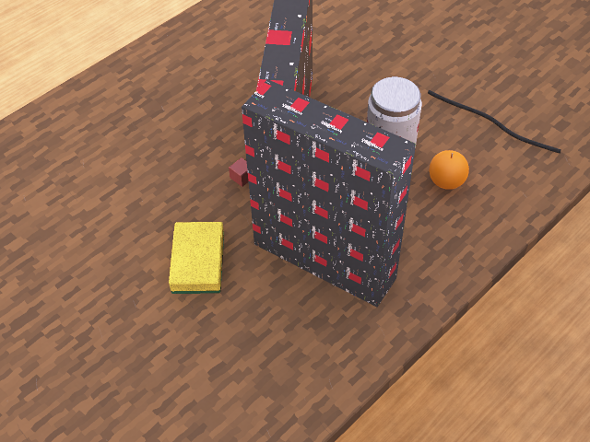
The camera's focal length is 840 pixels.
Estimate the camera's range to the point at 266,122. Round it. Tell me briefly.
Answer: The point at 266,122 sits 1.0 metres from the camera.
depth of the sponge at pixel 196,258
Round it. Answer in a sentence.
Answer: The camera sees the sponge at pixel 196,258 at a depth of 1.2 metres.
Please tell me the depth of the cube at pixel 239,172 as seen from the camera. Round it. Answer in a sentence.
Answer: The distance from the camera to the cube at pixel 239,172 is 1.3 metres.
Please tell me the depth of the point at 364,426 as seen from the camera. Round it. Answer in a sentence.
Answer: From the lens, the point at 364,426 is about 1.8 metres away.
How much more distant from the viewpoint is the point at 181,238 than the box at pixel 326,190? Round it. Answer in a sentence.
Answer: Subtracting the depth of the box at pixel 326,190 from that of the point at 181,238 gives 0.2 metres.
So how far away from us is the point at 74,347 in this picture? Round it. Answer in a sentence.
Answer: Relative to the camera, the point at 74,347 sits at a depth of 1.1 metres.
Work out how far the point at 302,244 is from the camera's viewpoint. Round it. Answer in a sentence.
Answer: Measured from the camera, the point at 302,244 is 1.2 metres away.
